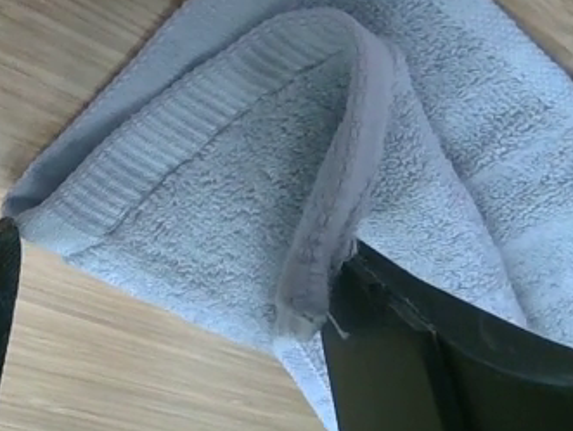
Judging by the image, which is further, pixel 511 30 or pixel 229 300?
pixel 229 300

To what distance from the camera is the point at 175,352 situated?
0.22 metres

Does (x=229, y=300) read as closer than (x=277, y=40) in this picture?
No

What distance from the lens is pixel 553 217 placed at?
0.19 metres

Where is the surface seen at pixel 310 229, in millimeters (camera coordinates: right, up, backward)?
(5, -3, -142)

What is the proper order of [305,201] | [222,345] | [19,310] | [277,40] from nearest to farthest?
1. [277,40]
2. [305,201]
3. [19,310]
4. [222,345]

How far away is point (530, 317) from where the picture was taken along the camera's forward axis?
0.23 m

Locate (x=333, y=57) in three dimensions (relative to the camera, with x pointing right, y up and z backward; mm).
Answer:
(9, 31, -133)

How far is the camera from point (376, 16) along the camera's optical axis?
0.13 metres

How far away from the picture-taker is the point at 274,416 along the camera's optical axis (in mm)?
267

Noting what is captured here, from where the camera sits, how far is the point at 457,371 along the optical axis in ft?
0.27

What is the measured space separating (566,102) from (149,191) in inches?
3.74

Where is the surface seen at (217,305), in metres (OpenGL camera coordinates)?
(-0.018, -0.023, -0.173)

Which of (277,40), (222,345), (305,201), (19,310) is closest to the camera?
(277,40)

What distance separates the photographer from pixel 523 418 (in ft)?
0.22

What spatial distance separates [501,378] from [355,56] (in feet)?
0.24

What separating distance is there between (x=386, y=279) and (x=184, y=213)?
0.06 metres

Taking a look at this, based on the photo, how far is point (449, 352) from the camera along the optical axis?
86 mm

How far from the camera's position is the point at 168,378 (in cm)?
23.1

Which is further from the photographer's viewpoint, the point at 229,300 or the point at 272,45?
the point at 229,300

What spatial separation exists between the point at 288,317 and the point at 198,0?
0.07m

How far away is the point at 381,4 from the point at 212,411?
174mm

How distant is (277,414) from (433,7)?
17.9 cm
